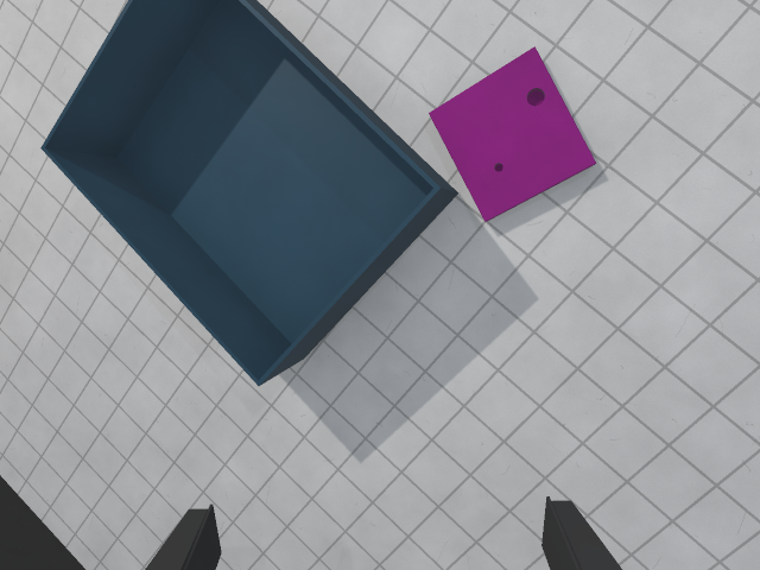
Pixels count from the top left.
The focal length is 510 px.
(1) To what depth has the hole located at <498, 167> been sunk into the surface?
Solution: 8 millimetres
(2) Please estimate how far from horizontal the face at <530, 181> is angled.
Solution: 0 degrees
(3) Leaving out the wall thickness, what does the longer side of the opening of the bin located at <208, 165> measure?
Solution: 222 millimetres
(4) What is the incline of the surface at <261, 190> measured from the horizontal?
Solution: 0 degrees
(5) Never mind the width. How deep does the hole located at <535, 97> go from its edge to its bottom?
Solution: 7 millimetres
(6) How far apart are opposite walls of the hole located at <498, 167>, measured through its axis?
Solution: 5 millimetres
